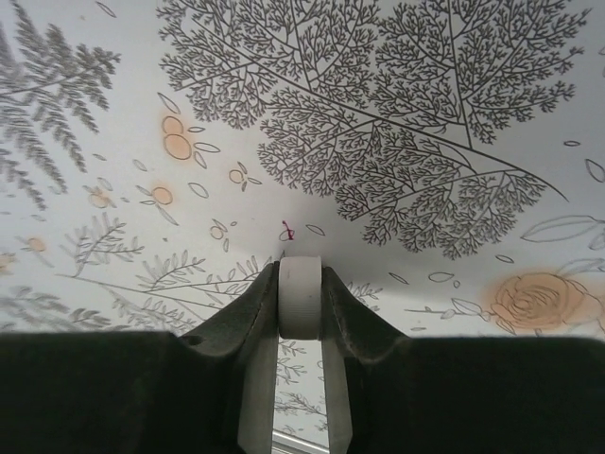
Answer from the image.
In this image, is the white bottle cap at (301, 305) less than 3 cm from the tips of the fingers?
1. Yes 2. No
1
